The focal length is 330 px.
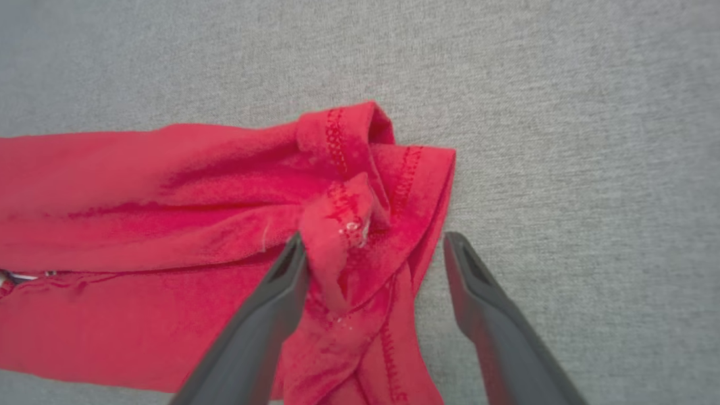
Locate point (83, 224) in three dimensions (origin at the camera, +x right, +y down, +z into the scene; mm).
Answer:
(-153, 12, 178)

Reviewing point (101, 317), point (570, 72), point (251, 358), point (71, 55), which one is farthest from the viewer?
point (71, 55)

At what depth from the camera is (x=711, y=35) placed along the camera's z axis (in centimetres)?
11.8

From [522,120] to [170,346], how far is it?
0.19m

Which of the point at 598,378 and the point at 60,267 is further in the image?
the point at 60,267

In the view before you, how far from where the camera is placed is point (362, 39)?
0.16 m

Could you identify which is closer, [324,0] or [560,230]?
[560,230]

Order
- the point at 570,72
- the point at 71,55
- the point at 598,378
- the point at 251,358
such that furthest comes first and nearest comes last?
the point at 71,55 > the point at 570,72 > the point at 598,378 > the point at 251,358

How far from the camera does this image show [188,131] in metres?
0.16

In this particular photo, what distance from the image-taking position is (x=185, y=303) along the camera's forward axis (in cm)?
15.6

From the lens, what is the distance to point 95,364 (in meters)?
0.16

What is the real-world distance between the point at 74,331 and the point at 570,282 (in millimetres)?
245

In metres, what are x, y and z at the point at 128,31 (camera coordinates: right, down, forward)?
(-0.165, -0.122, 0.229)

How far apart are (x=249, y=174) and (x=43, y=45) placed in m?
0.29

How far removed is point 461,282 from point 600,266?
66mm

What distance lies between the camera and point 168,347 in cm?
15.2

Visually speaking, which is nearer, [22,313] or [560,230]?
[560,230]

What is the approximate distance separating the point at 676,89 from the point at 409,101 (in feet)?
0.34

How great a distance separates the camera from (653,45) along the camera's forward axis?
0.12 metres

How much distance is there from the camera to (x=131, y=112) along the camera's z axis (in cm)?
20.2

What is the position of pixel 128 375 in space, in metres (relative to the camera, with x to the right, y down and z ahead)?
(-0.115, 0.085, 0.156)

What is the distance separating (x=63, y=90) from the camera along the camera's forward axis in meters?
0.24

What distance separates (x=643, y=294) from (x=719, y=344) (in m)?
0.03
